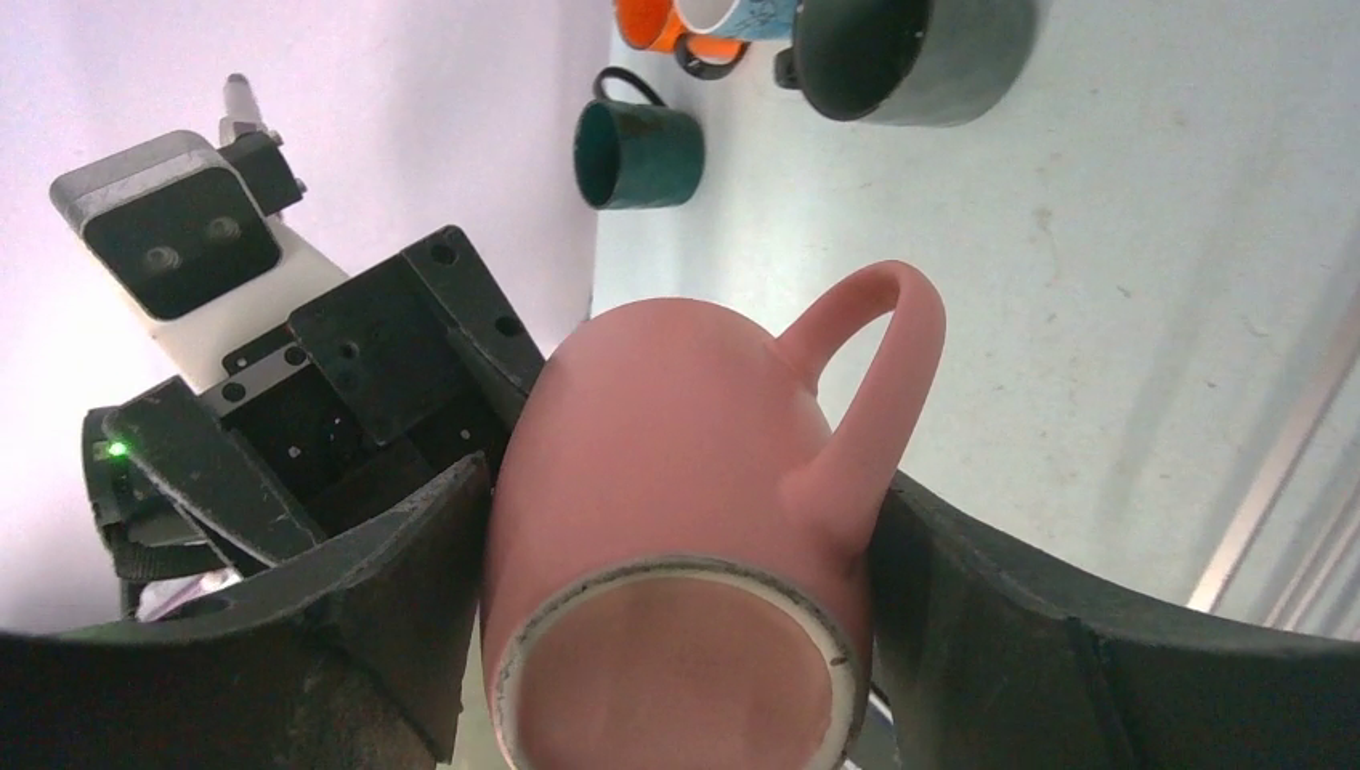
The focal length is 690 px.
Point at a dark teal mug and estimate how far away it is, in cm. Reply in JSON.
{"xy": [639, 140], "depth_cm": 54.7}
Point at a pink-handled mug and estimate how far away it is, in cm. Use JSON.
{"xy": [677, 626], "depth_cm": 10.1}
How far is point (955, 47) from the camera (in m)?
0.31
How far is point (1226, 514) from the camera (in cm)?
30.4
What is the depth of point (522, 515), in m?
0.11
